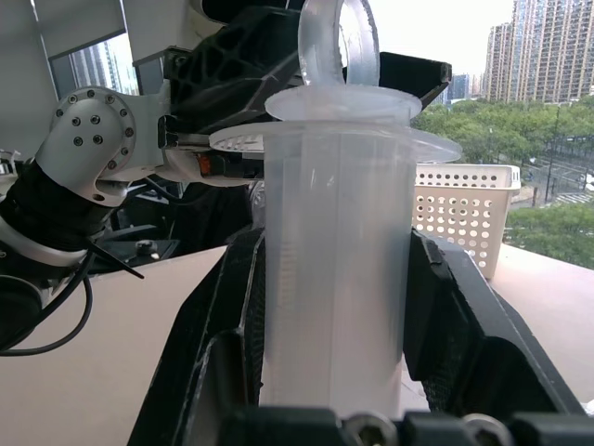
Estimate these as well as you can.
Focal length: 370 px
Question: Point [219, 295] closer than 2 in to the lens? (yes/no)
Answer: no

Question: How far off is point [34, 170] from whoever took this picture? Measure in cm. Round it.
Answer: 23 cm

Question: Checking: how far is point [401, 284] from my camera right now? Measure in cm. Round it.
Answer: 8 cm

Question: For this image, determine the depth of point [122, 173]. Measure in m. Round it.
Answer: 0.23 m

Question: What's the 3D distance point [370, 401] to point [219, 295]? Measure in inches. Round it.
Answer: 2 in

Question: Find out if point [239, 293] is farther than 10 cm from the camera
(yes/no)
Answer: no

